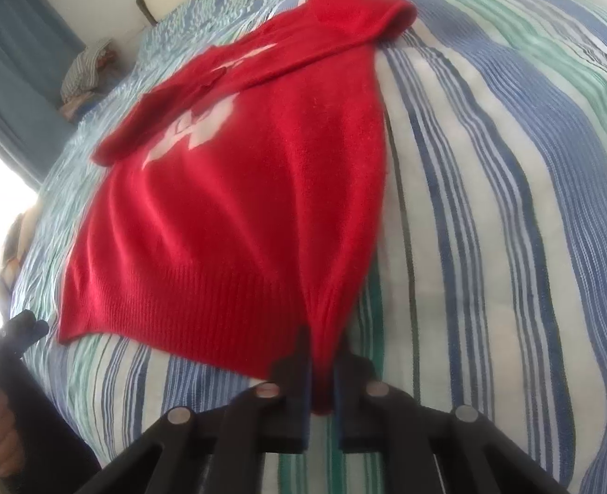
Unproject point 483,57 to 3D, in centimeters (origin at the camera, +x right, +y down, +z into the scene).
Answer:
(13.4, -14.8, 15.0)

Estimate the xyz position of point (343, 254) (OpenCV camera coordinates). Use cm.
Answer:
(1.6, 0.3, 11.3)

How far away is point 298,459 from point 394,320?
2.69 inches

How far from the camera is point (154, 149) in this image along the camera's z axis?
0.898 ft

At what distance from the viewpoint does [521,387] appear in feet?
0.23

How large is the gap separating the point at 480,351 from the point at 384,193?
78 mm

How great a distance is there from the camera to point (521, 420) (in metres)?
0.06

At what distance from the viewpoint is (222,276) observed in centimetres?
13.1

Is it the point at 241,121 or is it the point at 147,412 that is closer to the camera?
the point at 147,412

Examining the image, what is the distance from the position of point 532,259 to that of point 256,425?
11.1 cm

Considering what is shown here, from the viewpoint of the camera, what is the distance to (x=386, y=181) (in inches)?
4.94

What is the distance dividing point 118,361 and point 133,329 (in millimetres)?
28

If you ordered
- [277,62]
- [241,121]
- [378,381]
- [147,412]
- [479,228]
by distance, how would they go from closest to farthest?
1. [378,381]
2. [479,228]
3. [147,412]
4. [241,121]
5. [277,62]

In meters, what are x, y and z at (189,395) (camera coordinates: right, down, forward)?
(-0.057, 0.071, 0.118)

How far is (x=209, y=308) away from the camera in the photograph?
128mm

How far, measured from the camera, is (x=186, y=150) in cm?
21.8

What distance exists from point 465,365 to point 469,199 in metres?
0.07

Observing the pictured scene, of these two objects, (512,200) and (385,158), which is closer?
(512,200)

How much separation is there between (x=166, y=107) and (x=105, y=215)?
16.6cm

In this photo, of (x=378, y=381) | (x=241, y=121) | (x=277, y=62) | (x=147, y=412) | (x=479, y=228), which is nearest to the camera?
(x=378, y=381)

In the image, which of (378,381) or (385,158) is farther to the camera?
(385,158)

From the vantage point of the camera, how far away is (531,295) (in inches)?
3.16

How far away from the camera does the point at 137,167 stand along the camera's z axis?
27.0cm
